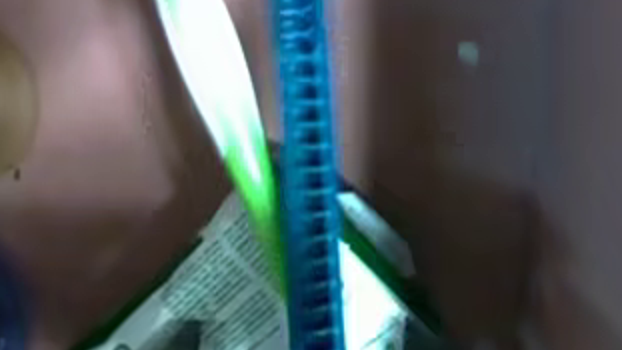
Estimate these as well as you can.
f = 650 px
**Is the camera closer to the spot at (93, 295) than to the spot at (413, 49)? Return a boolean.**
false

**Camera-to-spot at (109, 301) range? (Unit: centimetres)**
18

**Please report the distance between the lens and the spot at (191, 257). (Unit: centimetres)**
15

